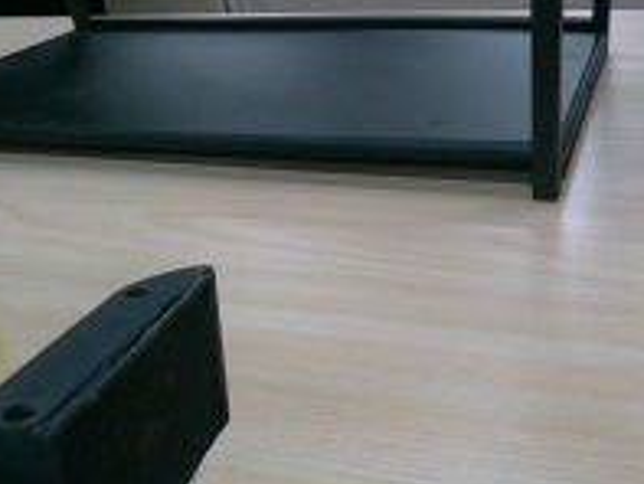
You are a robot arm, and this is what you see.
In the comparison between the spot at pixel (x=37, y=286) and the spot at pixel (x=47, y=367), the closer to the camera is the spot at pixel (x=47, y=367).
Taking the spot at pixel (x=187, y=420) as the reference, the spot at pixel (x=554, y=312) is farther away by 11.9 cm.
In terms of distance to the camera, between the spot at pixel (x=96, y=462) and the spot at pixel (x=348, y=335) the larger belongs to the spot at pixel (x=348, y=335).
